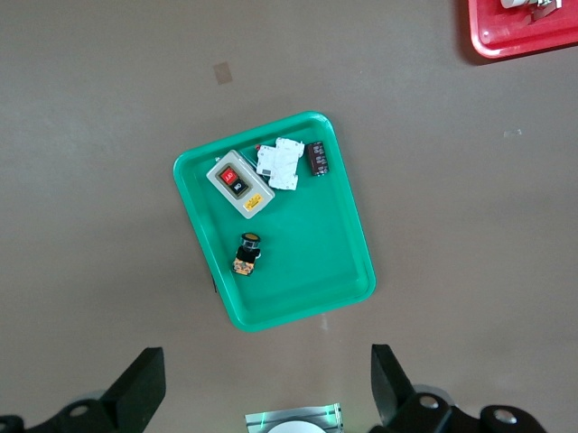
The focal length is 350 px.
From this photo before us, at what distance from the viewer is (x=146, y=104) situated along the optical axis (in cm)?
55.9

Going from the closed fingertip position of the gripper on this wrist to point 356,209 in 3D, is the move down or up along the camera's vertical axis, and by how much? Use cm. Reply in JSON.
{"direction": "up", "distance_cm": 8.0}

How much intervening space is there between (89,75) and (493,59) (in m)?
0.635

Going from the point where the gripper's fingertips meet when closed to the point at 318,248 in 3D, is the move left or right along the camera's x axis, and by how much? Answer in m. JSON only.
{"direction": "right", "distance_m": 0.057}

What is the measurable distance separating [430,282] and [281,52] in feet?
1.536

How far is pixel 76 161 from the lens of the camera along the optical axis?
0.581 meters

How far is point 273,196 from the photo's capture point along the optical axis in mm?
555

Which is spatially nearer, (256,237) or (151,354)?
(151,354)

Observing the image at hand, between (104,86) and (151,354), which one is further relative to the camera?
(104,86)

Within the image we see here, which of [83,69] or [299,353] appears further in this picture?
[299,353]

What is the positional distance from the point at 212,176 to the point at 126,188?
6.57 inches

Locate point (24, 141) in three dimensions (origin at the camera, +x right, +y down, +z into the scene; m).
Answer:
(-0.441, -0.131, 0.573)

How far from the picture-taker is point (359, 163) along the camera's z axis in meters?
0.581

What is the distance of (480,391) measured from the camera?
68.9cm

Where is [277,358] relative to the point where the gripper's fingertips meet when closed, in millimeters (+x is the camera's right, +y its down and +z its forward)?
(-17, 203, 506)

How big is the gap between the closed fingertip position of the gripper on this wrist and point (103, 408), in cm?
7.4

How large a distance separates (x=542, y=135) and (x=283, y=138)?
16.76 inches

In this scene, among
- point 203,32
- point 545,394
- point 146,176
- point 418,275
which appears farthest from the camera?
point 545,394

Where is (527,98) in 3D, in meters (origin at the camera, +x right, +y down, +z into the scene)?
(0.378, -0.195, 0.556)

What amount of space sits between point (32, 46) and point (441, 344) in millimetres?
861

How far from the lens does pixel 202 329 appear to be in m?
0.656

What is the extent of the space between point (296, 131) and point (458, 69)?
0.891ft

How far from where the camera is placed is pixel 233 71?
0.547 meters

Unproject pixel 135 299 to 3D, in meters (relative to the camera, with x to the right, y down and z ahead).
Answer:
(-0.287, 0.147, 0.641)

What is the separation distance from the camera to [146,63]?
54.4cm

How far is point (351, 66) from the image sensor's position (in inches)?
21.45

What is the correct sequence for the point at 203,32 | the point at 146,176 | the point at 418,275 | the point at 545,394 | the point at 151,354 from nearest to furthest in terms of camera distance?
the point at 151,354, the point at 203,32, the point at 146,176, the point at 418,275, the point at 545,394
